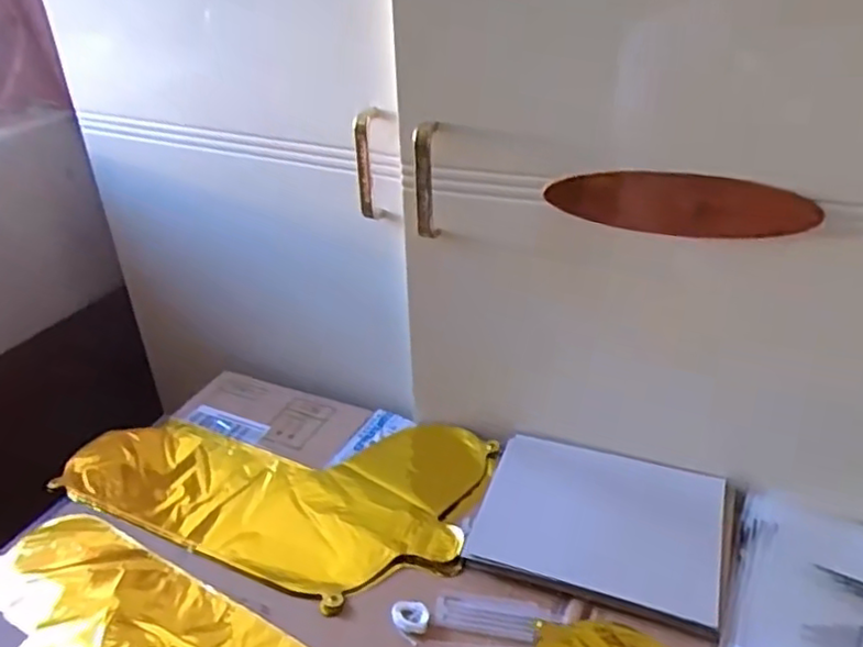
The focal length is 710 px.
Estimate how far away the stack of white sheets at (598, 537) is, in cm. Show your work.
Opposite edges: (485, 490), (731, 565)
Physical span ~ 22.4 cm
Span in the image = sqrt((731 - 485)**2 + (565 - 490)**2) = 257 px
Depth = focal length * physical span / span in the image = 710 * 22.4 / 257 = 61.9 cm
